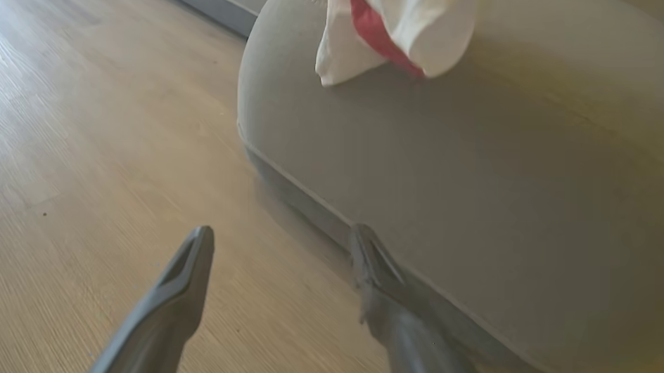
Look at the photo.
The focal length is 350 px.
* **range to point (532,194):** 314 mm.
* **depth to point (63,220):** 456 mm.
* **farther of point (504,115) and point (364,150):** Point (364,150).
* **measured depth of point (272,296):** 471 mm.
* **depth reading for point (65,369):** 331 mm.
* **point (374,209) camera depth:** 414 mm.
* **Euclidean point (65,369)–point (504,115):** 510 mm.
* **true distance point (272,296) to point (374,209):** 192 mm.
